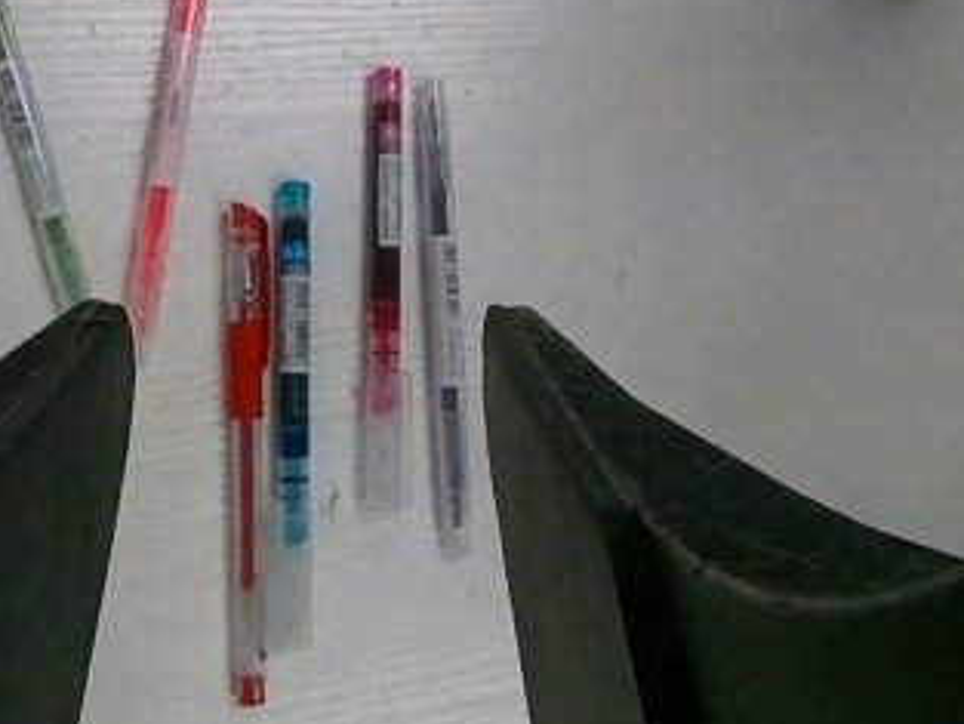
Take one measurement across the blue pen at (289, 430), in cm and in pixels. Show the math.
Actual size ≈ 14.1 cm
Edges: (289, 180), (289, 648)
Size in pixels = 648 - 180 = 468 px
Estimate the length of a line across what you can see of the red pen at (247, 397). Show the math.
Actual size ≈ 14.7 cm
Edges: (247, 207), (247, 703)
Size in pixels = 703 - 207 = 496 px
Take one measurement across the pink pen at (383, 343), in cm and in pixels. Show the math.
Actual size ≈ 14.0 cm
Edges: (383, 69), (383, 509)
Size in pixels = 509 - 69 = 440 px
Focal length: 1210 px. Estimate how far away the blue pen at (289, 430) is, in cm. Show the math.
Depth = focal length * actual size / size in pixels = 1210 * 14.1 / 468 = 36.5 cm
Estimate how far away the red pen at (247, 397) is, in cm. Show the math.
Depth = focal length * actual size / size in pixels = 1210 * 14.7 / 496 = 35.9 cm
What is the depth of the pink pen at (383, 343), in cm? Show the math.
Depth = focal length * actual size / size in pixels = 1210 * 14.0 / 440 = 38.5 cm
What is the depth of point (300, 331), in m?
0.368
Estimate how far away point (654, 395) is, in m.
0.413
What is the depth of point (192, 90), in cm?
37.0
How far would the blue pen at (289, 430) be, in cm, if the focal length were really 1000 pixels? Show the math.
Depth = focal length * actual size / size in pixels = 1000 * 14.1 / 468 = 30.1 cm
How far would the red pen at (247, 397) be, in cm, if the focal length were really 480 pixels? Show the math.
Depth = focal length * actual size / size in pixels = 480 * 14.7 / 496 = 14.2 cm
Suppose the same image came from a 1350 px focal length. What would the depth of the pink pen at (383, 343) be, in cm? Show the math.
Depth = focal length * actual size / size in pixels = 1350 * 14.0 / 440 = 43.0 cm
